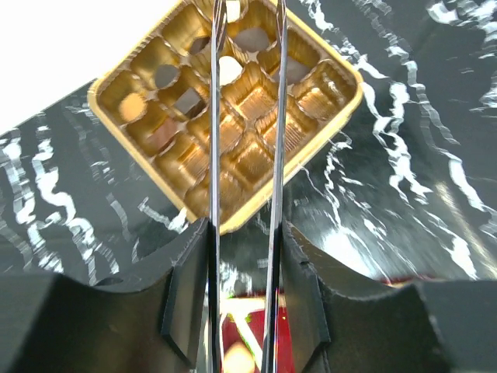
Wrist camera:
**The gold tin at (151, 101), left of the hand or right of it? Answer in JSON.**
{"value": "left"}

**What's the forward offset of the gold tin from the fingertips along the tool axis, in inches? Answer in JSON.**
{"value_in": 6.1}

